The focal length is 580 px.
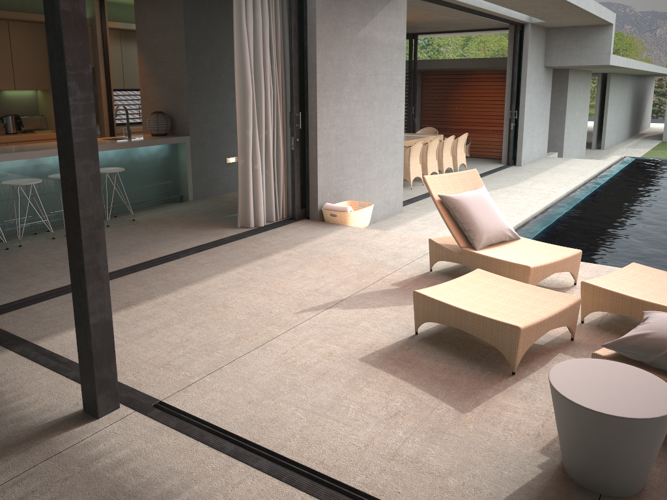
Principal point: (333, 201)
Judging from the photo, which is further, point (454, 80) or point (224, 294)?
point (454, 80)

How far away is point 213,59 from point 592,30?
975 cm

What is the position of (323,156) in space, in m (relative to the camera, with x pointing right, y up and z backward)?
(-0.12, 0.54, -6.84)

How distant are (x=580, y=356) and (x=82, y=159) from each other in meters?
2.95

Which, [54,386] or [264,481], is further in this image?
[54,386]

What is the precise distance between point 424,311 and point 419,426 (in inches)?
39.5

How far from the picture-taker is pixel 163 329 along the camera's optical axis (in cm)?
383

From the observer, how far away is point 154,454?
8.20ft

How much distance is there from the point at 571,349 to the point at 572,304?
278 mm

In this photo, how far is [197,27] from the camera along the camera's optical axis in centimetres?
780

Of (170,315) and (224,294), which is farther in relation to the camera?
(224,294)

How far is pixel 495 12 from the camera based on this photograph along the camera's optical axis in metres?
11.2

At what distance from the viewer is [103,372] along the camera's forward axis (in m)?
2.76

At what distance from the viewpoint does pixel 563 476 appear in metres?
2.37

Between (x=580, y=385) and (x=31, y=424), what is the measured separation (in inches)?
97.6

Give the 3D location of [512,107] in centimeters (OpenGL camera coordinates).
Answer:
(416, 219, -1338)

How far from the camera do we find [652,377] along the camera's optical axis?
2.39 metres

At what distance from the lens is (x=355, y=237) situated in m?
6.12

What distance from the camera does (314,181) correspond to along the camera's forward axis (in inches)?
269

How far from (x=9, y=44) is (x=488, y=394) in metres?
7.94

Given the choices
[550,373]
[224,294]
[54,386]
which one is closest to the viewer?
[550,373]

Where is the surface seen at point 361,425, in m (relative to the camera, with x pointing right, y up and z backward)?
(0.13, -1.06, -2.74)

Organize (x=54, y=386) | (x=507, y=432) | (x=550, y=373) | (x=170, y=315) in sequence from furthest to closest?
(x=170, y=315) > (x=54, y=386) > (x=507, y=432) > (x=550, y=373)
